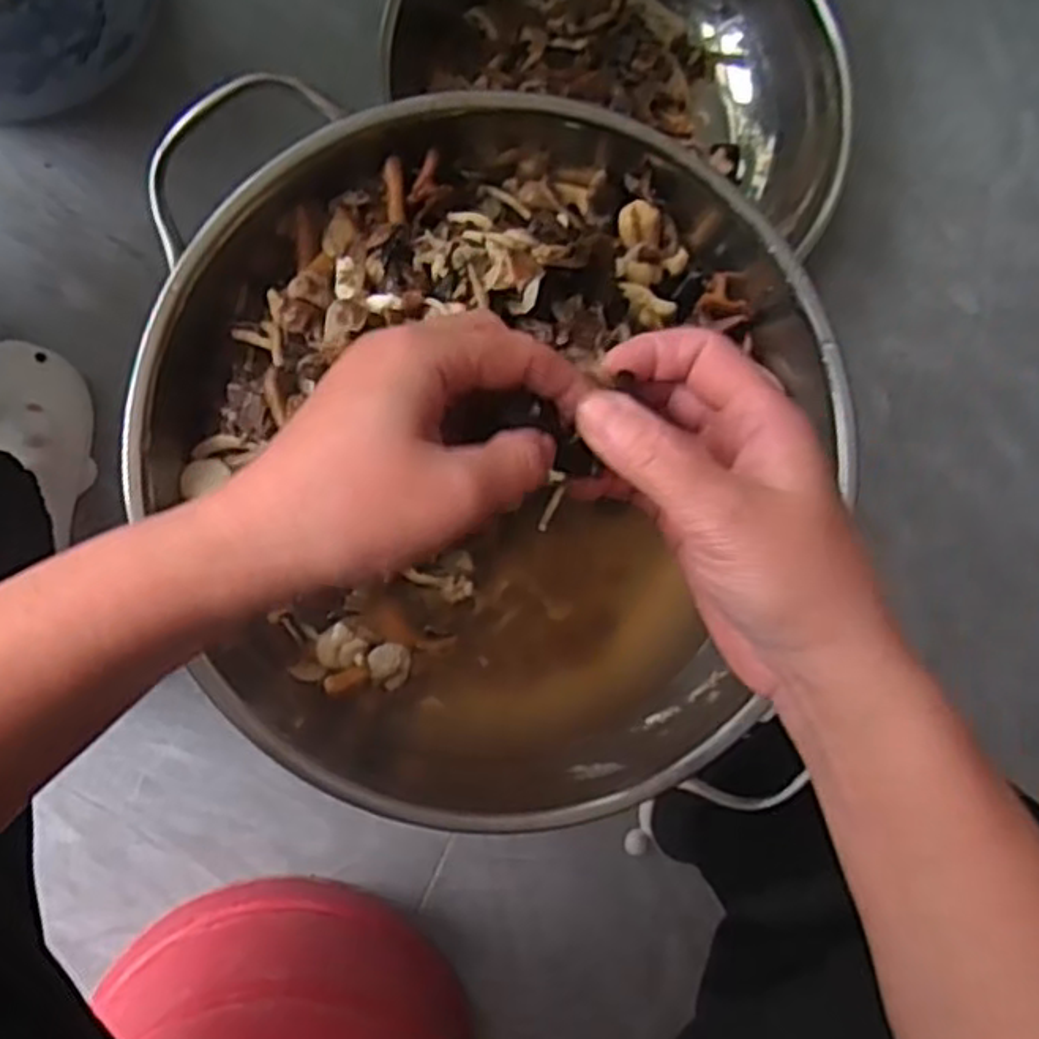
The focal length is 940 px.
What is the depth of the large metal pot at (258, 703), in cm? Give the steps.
Edge pixels: (486, 90), (486, 834)
Actual size ~ 38.0 cm
Size in pixels = 834 - 90 = 744 px
Depth = focal length * actual size / size in pixels = 940 * 38.0 / 744 = 48.0 cm
